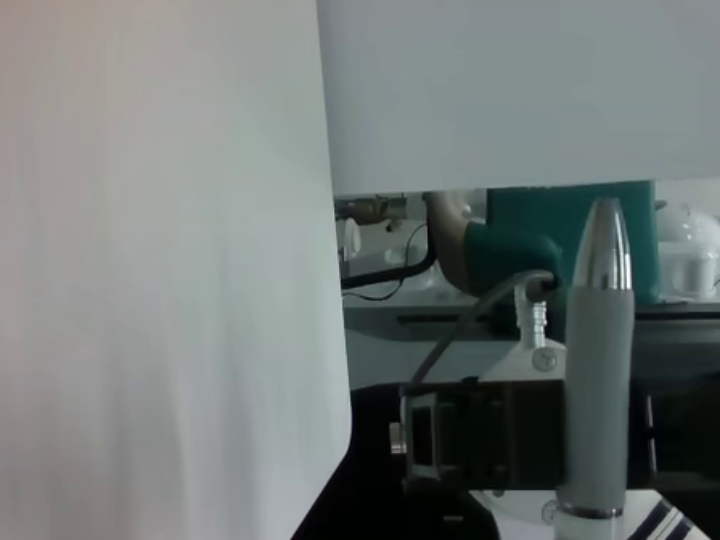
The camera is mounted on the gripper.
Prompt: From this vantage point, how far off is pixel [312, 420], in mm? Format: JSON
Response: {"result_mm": 704}

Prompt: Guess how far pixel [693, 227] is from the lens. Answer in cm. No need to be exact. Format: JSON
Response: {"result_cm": 195}

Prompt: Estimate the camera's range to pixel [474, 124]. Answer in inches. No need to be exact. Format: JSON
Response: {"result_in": 30}

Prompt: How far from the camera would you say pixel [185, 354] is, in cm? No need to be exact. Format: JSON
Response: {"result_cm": 50}

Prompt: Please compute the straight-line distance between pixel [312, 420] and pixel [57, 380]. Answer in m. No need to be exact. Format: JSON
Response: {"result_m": 0.34}

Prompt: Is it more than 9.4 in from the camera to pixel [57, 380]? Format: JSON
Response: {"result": true}

